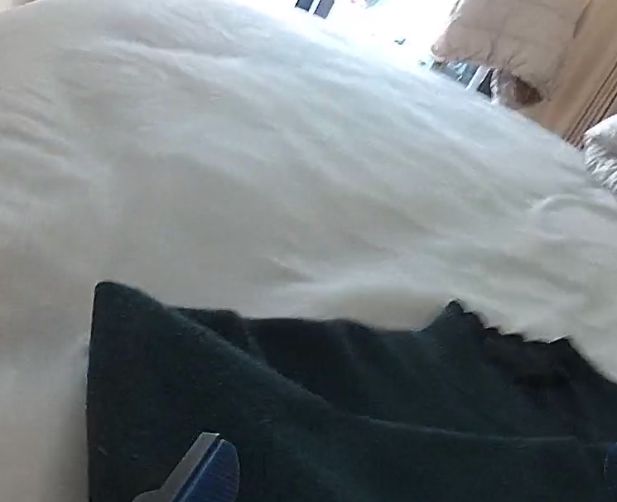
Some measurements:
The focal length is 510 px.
When you look at this photo, can you tell me which of the two, the spot at [542, 132] or the spot at [538, 403], is positioned farther away from the camera that took it? Reply in plain English.
My answer is the spot at [542, 132].
At which pixel can you see the white bedsheet, and how far away, in cm?
[20, 196], 27 cm
Compute the depth of the spot at [367, 461] in camera coordinates. A rough figure will do. Reply in plain English.
The camera is 21 cm from the spot at [367, 461].
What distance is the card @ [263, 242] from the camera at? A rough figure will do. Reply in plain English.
The camera can't see the card from here.
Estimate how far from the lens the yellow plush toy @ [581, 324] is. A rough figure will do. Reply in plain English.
I can't see the yellow plush toy here.
